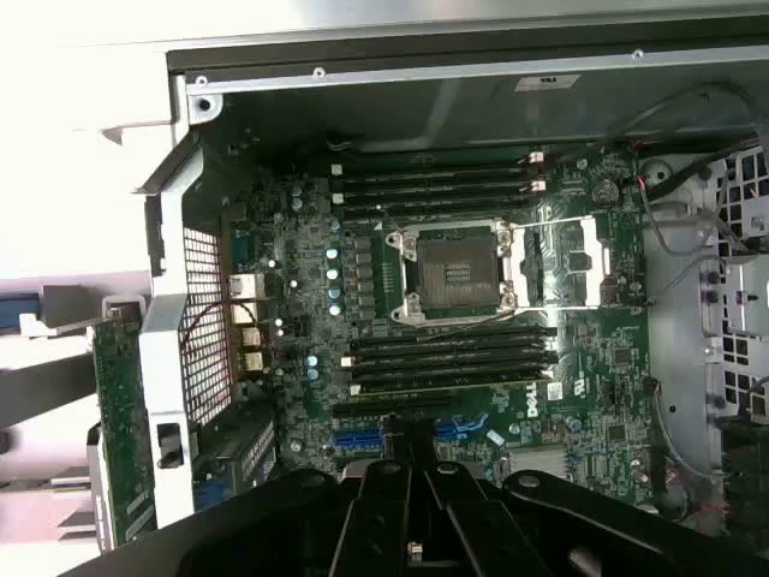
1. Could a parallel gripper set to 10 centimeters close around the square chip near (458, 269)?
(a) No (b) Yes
b
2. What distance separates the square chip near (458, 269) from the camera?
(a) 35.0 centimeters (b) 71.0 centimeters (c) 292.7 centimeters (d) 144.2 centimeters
a
